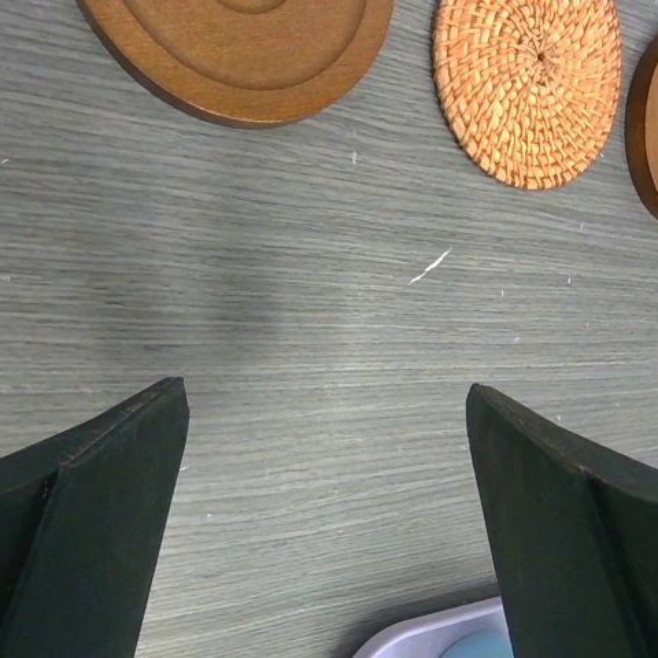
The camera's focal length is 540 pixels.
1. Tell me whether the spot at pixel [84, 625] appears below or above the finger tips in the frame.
below
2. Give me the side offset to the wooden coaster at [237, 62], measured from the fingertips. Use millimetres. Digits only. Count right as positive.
-29
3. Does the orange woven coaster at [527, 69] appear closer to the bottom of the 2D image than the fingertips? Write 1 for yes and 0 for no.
0
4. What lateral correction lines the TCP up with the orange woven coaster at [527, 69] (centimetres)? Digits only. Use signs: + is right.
8.4
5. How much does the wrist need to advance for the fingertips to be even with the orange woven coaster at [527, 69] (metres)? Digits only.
0.149
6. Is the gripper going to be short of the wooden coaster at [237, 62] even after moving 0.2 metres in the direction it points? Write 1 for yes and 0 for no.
0
